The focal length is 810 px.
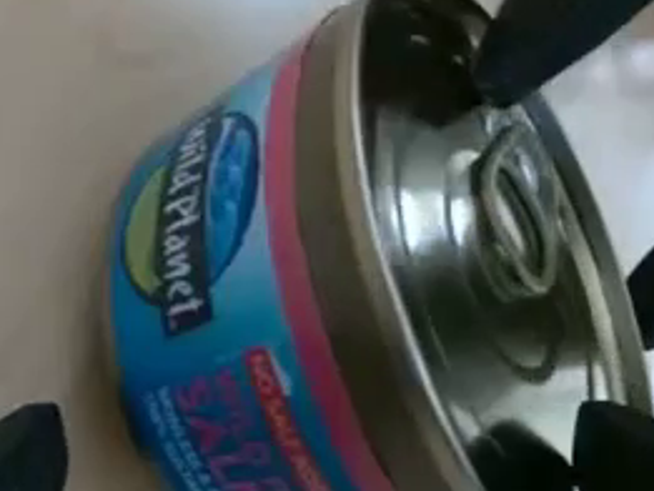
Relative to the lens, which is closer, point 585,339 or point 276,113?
point 276,113

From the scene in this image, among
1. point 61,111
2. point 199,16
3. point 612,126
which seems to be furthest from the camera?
point 612,126

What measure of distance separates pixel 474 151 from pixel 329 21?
0.087 feet

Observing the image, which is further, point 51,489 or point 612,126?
point 612,126

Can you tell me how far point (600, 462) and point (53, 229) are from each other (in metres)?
0.076

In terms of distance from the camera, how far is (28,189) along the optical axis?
0.342 feet

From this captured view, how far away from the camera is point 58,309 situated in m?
0.105

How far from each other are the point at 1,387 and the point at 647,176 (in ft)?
0.924

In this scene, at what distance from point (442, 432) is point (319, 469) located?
0.050ft

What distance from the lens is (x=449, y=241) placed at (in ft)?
0.323

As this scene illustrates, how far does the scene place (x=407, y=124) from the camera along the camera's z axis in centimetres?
10.0

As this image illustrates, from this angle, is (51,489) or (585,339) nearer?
(51,489)

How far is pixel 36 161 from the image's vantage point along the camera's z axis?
4.17 inches

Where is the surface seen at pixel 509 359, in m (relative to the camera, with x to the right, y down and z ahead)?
(0.022, 0.014, 0.102)

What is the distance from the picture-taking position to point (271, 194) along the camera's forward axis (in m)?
0.093

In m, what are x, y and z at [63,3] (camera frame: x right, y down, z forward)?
(-0.037, -0.034, 0.113)

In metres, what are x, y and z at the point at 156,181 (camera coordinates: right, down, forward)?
(-0.023, -0.009, 0.109)

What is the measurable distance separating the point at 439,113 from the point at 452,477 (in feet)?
0.152

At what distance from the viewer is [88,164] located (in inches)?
4.44

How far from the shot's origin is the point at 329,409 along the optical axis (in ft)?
0.290

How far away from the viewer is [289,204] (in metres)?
0.091

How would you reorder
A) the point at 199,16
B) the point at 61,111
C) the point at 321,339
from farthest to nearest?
1. the point at 199,16
2. the point at 61,111
3. the point at 321,339
